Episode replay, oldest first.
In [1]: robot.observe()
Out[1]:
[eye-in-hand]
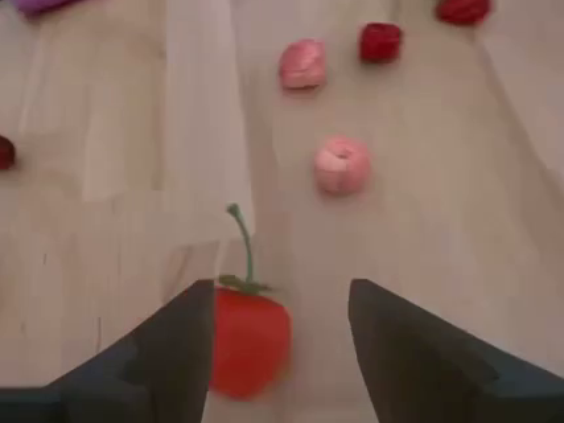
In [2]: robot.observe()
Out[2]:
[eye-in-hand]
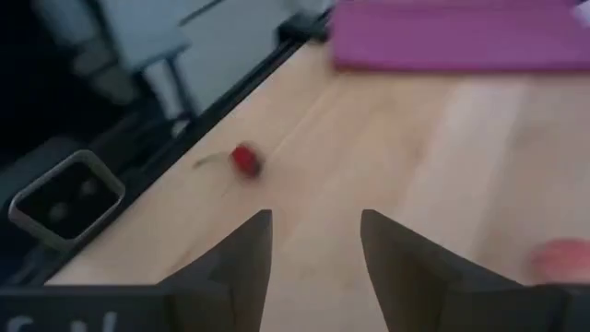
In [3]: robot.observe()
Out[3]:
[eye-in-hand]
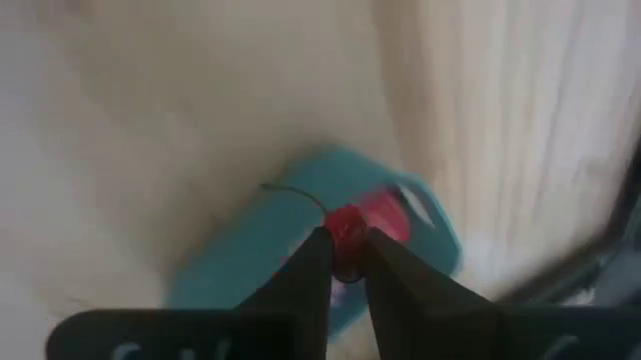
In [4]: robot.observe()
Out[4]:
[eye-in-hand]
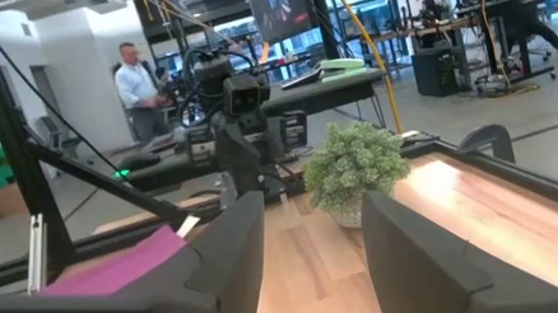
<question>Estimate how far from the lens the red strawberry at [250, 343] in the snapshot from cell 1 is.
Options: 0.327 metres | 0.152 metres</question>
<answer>0.152 metres</answer>
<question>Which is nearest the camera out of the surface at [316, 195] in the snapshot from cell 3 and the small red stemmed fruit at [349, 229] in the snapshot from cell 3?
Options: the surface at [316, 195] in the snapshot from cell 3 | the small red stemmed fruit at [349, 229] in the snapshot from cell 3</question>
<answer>the small red stemmed fruit at [349, 229] in the snapshot from cell 3</answer>
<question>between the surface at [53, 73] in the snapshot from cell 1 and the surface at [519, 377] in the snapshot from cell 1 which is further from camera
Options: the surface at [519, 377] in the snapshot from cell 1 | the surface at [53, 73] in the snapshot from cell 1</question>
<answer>the surface at [53, 73] in the snapshot from cell 1</answer>
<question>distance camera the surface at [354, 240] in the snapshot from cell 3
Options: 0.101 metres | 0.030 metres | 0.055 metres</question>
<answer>0.101 metres</answer>
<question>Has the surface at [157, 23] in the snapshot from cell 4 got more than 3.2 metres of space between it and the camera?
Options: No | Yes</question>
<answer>Yes</answer>
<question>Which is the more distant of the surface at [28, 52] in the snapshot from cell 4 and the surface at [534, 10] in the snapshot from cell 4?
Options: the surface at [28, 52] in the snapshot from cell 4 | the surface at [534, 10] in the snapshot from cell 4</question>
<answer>the surface at [28, 52] in the snapshot from cell 4</answer>
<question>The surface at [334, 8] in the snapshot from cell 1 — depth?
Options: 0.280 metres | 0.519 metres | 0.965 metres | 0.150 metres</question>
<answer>0.280 metres</answer>
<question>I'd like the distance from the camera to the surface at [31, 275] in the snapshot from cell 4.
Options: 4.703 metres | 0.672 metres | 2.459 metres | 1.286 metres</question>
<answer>0.672 metres</answer>
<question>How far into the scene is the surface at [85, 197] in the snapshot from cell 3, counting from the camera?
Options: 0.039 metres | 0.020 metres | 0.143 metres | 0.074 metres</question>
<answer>0.143 metres</answer>
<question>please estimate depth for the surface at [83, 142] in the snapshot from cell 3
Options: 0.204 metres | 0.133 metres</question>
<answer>0.133 metres</answer>
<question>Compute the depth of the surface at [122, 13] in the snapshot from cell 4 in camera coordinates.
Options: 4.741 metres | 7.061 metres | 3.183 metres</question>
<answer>4.741 metres</answer>
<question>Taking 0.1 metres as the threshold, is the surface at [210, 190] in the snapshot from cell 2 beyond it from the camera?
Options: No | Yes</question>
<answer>Yes</answer>
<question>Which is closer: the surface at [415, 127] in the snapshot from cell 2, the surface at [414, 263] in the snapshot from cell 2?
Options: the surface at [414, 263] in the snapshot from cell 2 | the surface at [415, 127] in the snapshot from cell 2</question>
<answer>the surface at [414, 263] in the snapshot from cell 2</answer>
